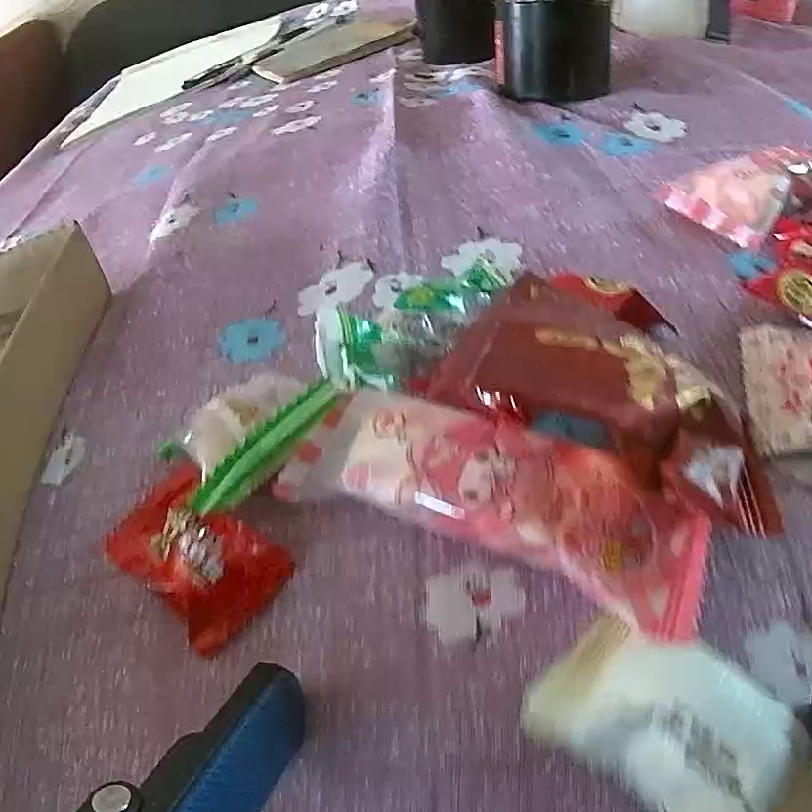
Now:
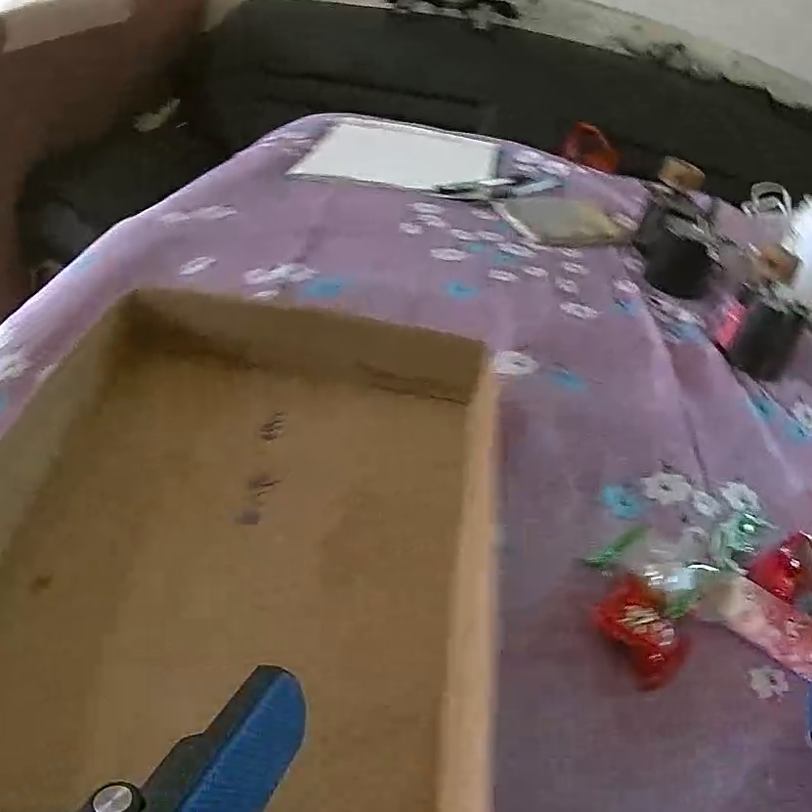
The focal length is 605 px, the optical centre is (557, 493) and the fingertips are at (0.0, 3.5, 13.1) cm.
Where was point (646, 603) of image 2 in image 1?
[179, 496]
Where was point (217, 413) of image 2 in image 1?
out of view
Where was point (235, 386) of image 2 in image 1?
out of view
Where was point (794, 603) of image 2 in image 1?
[530, 420]
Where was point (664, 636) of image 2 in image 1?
[190, 556]
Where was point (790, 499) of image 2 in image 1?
[589, 238]
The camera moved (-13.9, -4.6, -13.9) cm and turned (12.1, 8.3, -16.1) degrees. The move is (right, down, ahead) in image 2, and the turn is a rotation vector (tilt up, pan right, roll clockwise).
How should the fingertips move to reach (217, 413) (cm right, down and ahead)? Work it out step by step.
In image 1: out of view, so can't triangulate
Estimated depth: about 25.4 cm
Right of the camera: about -16.2 cm
Down from the camera: about -3.8 cm
From the fingertips = (right, down, depth) - fingertips = (-16.2, -3.8, 25.4) - (0.0, 3.5, 13.1) = (-16.2, -7.3, 12.3) cm
Would closing now pinch that exact spot? no
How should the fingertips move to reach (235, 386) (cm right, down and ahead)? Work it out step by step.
In image 1: out of view, so can't triangulate
Estimated depth: about 26.9 cm
Right of the camera: about -16.1 cm
Down from the camera: about -5.4 cm
From the fingertips = (right, down, depth) - fingertips = (-16.1, -5.4, 26.9) - (0.0, 3.5, 13.1) = (-16.1, -8.9, 13.8) cm
Would closing now pinch that exact spot? no
